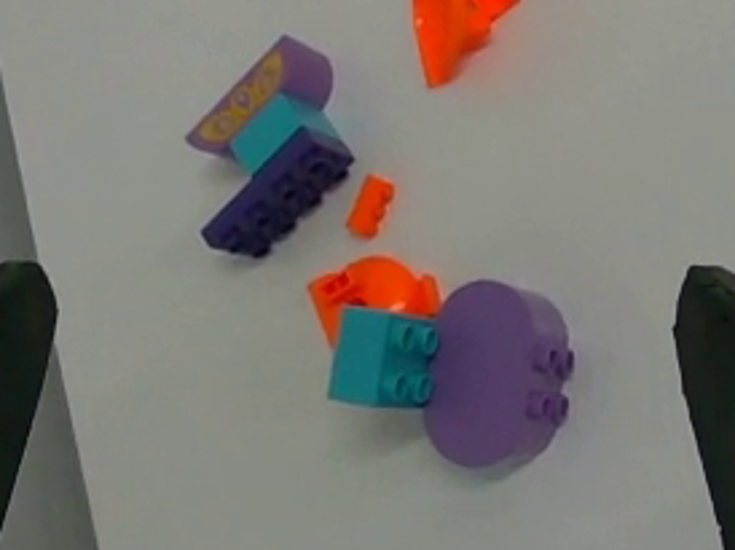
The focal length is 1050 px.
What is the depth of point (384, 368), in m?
0.343
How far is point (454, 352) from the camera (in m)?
0.364
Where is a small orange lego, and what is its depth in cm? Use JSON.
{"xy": [460, 9], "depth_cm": 41.1}
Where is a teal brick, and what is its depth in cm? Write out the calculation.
Location: (382, 352)
Edge pixels: (377, 405), (391, 312)
Span in pixels = sqrt((391 - 377)^2 + (405 - 312)^2) = 94 px
Real span: about 3.0 cm
Distance from the camera = focal length * real span / span in pixels = 1050 * 3.0 / 94 = 33.5 cm
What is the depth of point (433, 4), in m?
0.425
